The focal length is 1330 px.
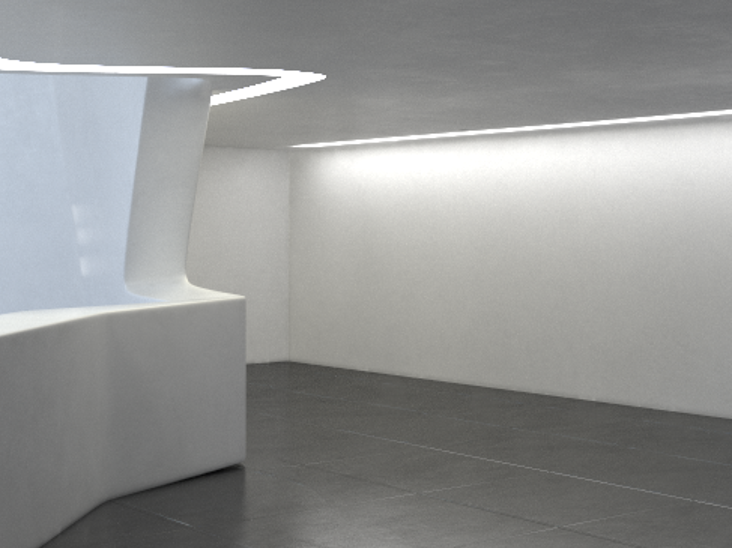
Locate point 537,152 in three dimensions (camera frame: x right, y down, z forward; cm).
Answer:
(252, -179, 1954)

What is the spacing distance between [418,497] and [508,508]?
88 centimetres

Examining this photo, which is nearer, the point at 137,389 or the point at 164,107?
the point at 137,389

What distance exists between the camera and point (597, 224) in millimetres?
18691

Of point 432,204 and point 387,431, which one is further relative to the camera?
point 432,204

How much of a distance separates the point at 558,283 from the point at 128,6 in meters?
11.9

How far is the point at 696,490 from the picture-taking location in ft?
40.7

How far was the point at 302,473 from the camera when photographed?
43.3ft

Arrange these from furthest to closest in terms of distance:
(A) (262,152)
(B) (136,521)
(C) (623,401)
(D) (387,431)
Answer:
(A) (262,152)
(C) (623,401)
(D) (387,431)
(B) (136,521)

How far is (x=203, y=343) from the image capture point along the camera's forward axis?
13028mm

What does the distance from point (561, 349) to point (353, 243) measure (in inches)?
196

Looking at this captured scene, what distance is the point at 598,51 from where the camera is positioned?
1095cm

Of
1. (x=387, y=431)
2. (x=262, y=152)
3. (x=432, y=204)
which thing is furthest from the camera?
(x=262, y=152)

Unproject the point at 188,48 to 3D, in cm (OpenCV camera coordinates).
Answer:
(-139, -177, 1041)

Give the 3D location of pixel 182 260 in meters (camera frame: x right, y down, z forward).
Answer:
(-2.12, -0.16, 15.40)

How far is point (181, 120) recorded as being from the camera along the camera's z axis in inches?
558

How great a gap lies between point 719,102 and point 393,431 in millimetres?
5373

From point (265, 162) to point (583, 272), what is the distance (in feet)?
24.0

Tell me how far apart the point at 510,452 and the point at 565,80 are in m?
4.13

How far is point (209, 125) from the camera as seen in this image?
61.6 ft

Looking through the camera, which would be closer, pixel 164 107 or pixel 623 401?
pixel 164 107

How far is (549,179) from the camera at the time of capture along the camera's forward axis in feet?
63.5

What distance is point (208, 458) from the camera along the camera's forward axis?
1313 centimetres
